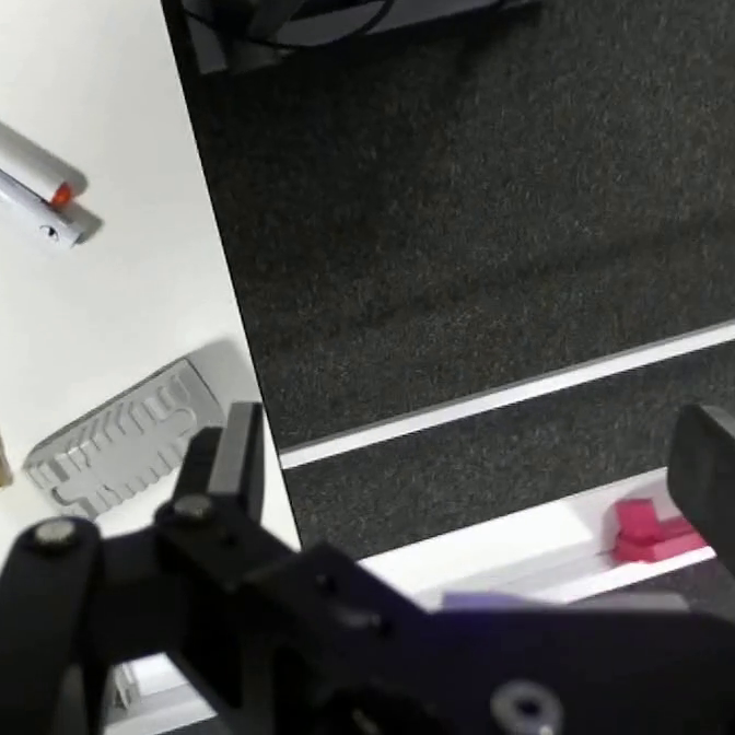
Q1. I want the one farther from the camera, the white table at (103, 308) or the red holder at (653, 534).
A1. Farther: the red holder

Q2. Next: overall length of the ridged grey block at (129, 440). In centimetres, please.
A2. Around 13.2 cm long.

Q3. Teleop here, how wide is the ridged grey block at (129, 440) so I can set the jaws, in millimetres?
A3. 66 mm wide.

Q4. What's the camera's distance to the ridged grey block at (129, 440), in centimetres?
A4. It's about 50.5 cm away.

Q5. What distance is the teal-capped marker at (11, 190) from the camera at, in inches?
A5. It's 19.4 in away.

